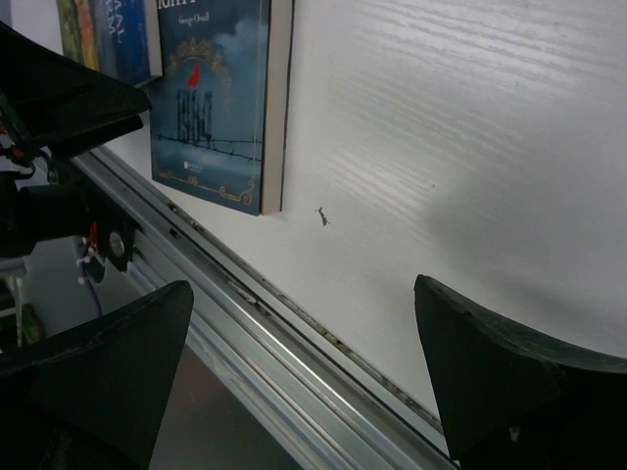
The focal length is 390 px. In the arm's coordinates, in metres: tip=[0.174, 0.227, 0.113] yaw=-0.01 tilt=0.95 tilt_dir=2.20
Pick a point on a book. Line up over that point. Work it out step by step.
Book: pixel (218, 115)
Spot straight below the gripper: (408, 251)
Offset right in the picture ~ -0.128 m
Offset up in the picture ~ 0.085 m
Picture right, in the arm's axes = (cos(yaw), sin(yaw)) = (cos(-0.01), sin(-0.01)) = (1.000, -0.010)
Picture up, in the arm's axes = (-sin(yaw), cos(yaw)) = (0.010, 1.000)
Move = offset right * picture right + offset up * picture up = -0.128 * (1.000, -0.010) + 0.085 * (0.010, 1.000) = (-0.127, 0.086) m
Goal = tip + move = (0.174, 0.227) + (-0.127, 0.086) = (0.047, 0.313) m
Distance to move = sqrt((-0.127)**2 + 0.086**2) = 0.153 m
Lined up to begin with (within 0.02 m)? 0.153 >= 0.02, so no
